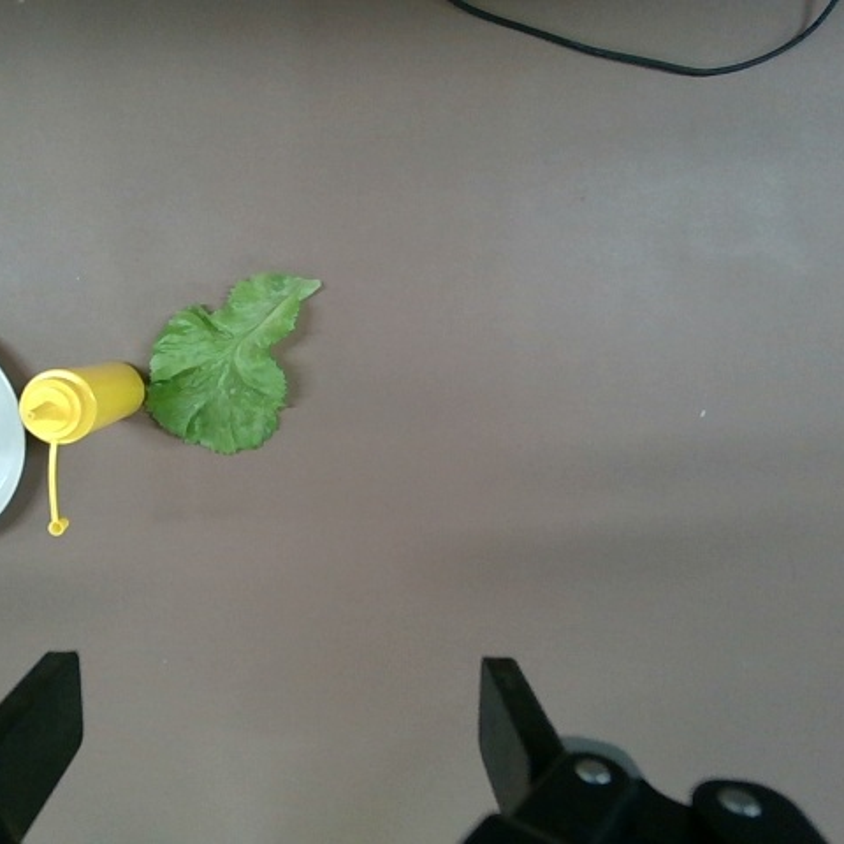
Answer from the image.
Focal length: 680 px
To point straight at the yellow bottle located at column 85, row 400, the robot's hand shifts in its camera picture up.
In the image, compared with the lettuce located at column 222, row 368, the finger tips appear lower.
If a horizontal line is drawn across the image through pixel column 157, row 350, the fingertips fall below it.
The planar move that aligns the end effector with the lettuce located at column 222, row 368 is 7.3 cm left and 6.0 cm up.
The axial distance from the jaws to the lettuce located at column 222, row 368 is 39.4 cm.
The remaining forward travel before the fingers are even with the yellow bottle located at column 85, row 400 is 27.4 cm.
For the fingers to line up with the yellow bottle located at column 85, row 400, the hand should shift 14.2 cm left.
